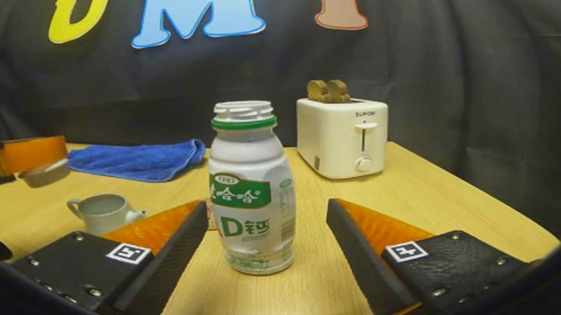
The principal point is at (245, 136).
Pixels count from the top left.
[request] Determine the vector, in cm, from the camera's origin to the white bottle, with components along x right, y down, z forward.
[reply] 0.2, 2.3, 14.3
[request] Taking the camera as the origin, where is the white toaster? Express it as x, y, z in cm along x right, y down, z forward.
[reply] 15.2, -1.5, 36.3
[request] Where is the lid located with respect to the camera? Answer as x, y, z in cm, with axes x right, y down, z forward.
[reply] -0.4, -1.4, 13.8
